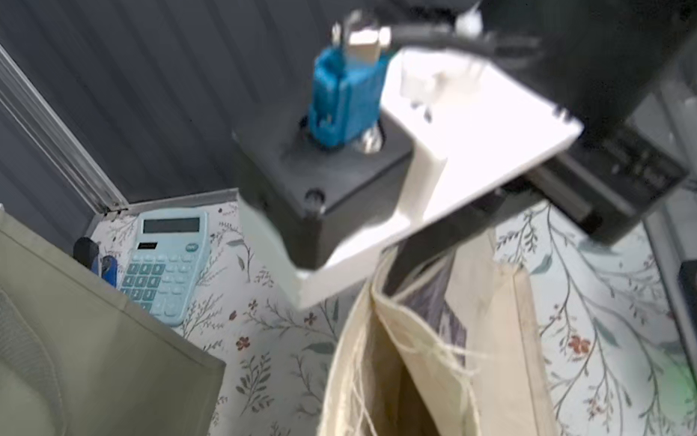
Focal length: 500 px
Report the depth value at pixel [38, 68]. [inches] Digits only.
24.7
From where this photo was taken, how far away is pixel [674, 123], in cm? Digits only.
57.6
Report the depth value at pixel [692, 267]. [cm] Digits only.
46.9
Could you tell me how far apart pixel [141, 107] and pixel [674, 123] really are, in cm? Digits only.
62.1
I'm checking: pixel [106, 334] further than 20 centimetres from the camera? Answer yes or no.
yes
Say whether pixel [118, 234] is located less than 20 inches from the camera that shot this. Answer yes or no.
no
